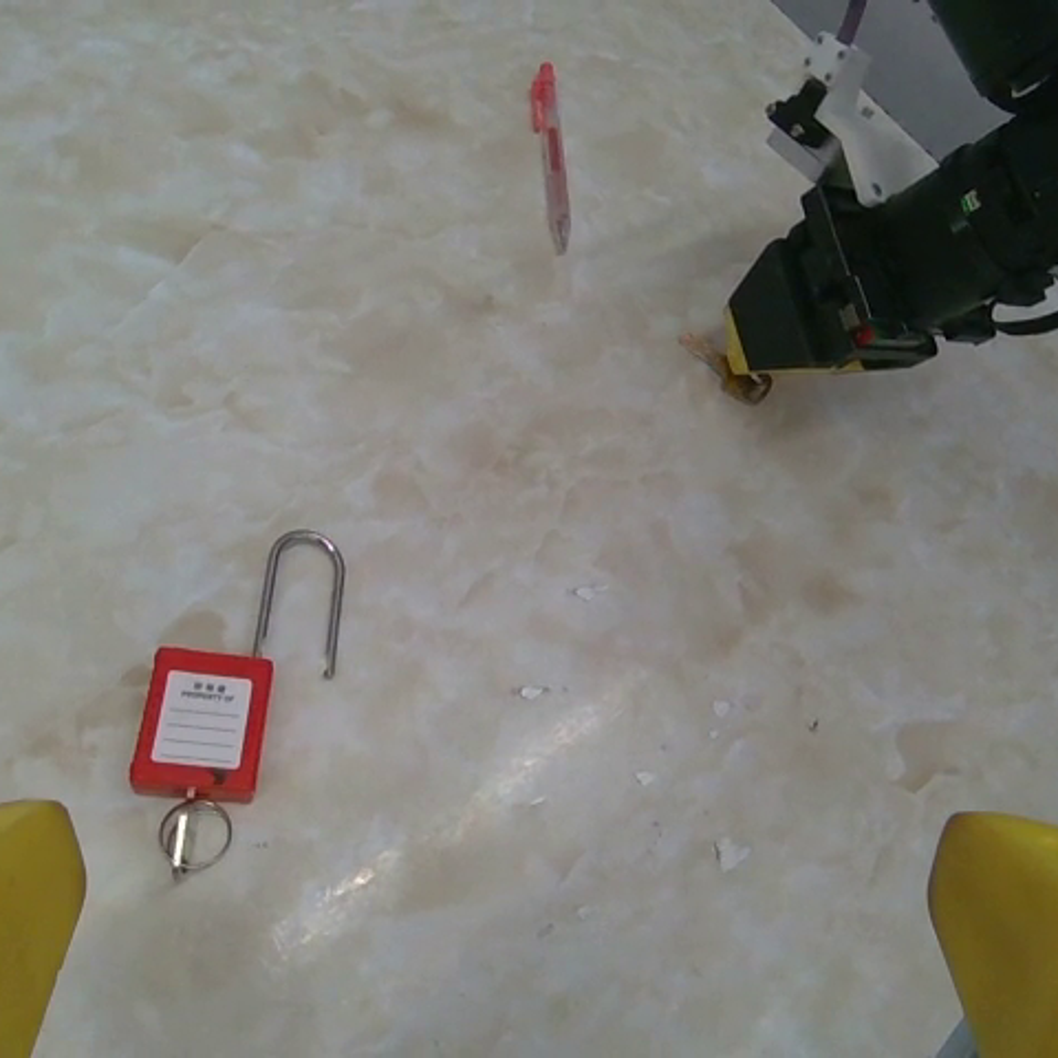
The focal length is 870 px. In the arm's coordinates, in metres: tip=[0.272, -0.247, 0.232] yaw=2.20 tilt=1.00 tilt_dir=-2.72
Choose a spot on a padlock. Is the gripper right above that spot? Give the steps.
Padlock: at (197, 754)
Spot straight below the gripper: (298, 966)
Error right in the image ~ -0.041 m
Error up in the image ~ 0.059 m
Image right, in the arm's axes = (cos(yaw), sin(yaw)) = (cos(2.20), sin(2.20)) = (-0.589, 0.808)
Image up, in the arm's axes = (-sin(yaw), cos(yaw)) = (-0.808, -0.589)
Move = error right * image right + error up * image up = -0.041 * (-0.589, 0.808) + 0.059 * (-0.808, -0.589) = (-0.024, -0.068) m
New position = tip + move = (0.272, -0.247) + (-0.024, -0.068) = (0.248, -0.315) m
Length of the move = sqrt((-0.024)**2 + (-0.068)**2) = 0.072 m
Lined up (within 0.02 m)? 0.072 >= 0.02, so no
